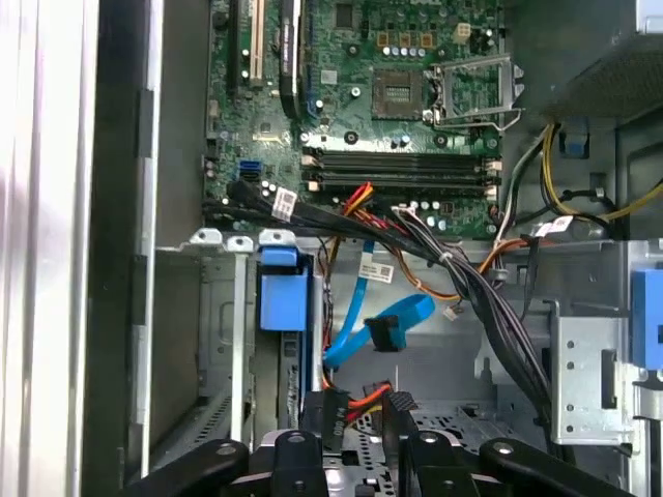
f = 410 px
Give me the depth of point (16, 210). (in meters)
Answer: 0.355 metres
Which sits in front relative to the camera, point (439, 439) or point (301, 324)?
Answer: Point (439, 439)
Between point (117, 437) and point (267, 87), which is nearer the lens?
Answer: Point (117, 437)
